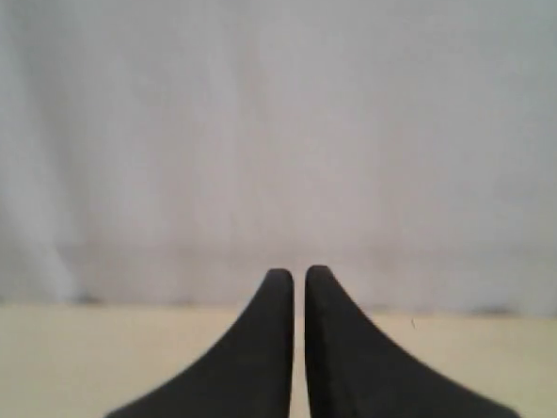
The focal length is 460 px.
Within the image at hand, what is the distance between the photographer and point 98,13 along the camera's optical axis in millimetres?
457

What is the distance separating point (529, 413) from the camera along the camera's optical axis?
51.4 cm

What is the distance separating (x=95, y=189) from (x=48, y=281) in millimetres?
194

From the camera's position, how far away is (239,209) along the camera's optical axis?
1.915 feet

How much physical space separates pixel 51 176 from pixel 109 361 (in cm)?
23.9

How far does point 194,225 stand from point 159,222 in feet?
0.147

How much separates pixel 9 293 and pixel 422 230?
594mm

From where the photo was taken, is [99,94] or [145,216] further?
[145,216]

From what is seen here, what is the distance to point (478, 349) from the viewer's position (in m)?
0.600

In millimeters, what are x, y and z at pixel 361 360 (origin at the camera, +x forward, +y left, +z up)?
(73, -13, -23)

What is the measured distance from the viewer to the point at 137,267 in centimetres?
65.3

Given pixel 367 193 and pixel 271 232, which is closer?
pixel 367 193

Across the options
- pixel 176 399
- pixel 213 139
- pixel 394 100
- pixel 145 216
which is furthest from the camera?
pixel 145 216

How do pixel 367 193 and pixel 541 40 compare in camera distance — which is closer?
pixel 541 40

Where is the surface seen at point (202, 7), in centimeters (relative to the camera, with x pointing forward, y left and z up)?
(44.6, 7.3, 19.6)

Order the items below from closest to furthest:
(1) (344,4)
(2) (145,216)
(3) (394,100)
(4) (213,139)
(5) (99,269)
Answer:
(1) (344,4), (3) (394,100), (4) (213,139), (2) (145,216), (5) (99,269)

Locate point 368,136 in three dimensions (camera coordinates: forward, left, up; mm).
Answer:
(513, -100, 81)

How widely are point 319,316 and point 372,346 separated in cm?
1.5

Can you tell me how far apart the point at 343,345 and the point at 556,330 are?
0.674m

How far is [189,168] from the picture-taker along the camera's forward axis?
1.809ft

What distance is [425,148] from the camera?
20.40 inches

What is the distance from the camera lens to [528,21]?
437mm

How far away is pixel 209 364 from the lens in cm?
7.3
